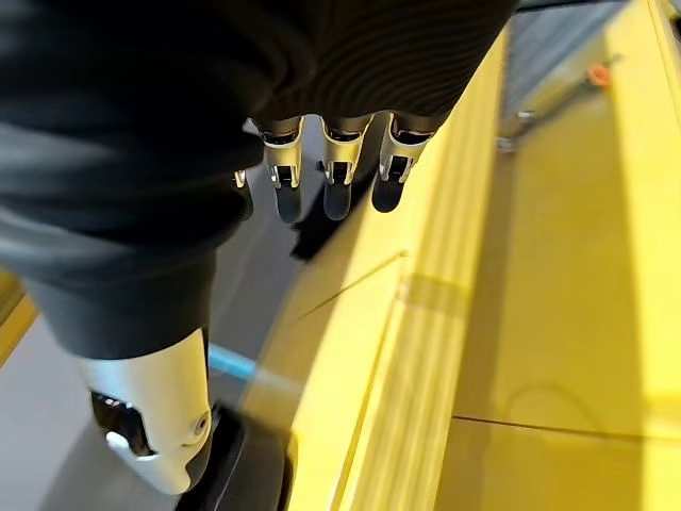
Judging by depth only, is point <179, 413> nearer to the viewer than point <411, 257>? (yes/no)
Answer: yes
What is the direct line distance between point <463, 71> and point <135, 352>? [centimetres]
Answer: 9.1 cm
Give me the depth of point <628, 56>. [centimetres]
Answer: 54.9 cm
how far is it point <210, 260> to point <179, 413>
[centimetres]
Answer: 3.9 cm
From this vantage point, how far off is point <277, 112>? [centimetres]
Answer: 8.4 cm
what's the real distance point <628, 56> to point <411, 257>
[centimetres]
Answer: 65.4 cm
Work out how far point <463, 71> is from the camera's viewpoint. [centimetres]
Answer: 7.5 cm
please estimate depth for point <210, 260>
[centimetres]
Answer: 6.7 cm
